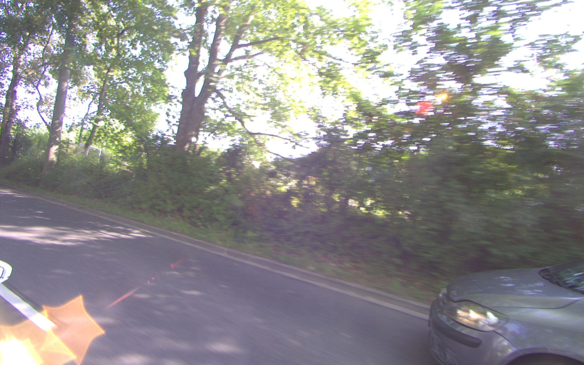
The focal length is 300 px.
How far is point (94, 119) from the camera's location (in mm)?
13811

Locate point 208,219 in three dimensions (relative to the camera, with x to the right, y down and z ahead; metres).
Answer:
(-2.21, 0.71, 7.79)

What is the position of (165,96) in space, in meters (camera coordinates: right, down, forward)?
(-4.00, -2.85, 9.42)

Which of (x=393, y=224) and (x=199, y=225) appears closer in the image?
(x=393, y=224)

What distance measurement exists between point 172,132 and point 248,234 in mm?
5262

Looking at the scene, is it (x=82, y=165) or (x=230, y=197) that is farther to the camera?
(x=82, y=165)

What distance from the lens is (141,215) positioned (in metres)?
8.47

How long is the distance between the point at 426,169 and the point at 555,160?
185 cm

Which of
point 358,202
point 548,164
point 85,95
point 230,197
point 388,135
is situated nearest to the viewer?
point 548,164

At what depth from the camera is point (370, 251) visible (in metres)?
5.97

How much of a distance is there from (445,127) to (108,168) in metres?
11.4

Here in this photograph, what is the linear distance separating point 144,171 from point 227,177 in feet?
12.5

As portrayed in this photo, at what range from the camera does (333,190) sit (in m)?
6.39

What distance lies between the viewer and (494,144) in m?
5.28

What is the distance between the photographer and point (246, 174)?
7894 mm

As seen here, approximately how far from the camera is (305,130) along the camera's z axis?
753 centimetres

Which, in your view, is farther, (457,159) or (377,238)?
(377,238)

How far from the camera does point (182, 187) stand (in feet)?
27.8

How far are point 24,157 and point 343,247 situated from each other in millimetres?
16375

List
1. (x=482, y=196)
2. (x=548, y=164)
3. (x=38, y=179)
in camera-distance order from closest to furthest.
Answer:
(x=548, y=164)
(x=482, y=196)
(x=38, y=179)

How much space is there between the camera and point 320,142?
21.2ft

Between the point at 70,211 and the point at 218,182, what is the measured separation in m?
4.73

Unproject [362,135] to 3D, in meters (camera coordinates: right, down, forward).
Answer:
(1.46, -1.11, 6.30)
